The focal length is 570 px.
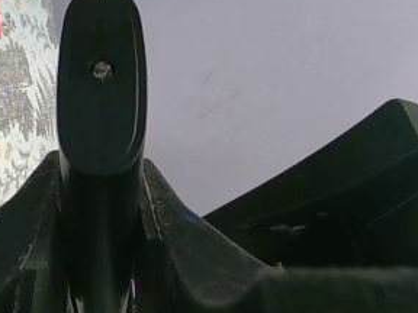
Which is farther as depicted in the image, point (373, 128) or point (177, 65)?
point (177, 65)

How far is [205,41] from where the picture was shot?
2.606 ft

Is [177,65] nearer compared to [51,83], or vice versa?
[51,83]

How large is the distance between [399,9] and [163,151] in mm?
368

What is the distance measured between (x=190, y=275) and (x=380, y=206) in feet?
0.456

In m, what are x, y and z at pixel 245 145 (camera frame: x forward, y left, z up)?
(0.817, -0.049, 0.016)

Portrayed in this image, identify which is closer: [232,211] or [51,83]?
[232,211]

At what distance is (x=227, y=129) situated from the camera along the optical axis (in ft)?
2.670

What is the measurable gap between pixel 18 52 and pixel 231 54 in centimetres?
32.1

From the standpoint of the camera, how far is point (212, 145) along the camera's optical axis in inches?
32.19

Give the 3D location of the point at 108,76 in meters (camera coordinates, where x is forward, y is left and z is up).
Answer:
(0.089, 0.016, 0.013)

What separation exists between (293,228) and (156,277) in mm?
135

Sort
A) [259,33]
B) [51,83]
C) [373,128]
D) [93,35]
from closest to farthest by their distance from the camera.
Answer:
1. [93,35]
2. [373,128]
3. [51,83]
4. [259,33]

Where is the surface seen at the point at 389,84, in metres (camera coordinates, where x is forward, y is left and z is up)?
(0.802, -0.236, 0.097)

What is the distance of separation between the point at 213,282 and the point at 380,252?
0.463 feet

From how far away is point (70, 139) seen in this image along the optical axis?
0.278 ft

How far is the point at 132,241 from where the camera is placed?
10.2 centimetres

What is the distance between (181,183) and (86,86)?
741mm

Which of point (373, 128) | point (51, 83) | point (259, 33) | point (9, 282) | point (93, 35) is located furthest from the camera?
point (259, 33)

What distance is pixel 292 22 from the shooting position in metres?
0.790

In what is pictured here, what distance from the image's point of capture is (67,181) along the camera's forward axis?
88 mm

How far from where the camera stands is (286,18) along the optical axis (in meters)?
0.788

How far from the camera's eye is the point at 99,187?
8.6cm
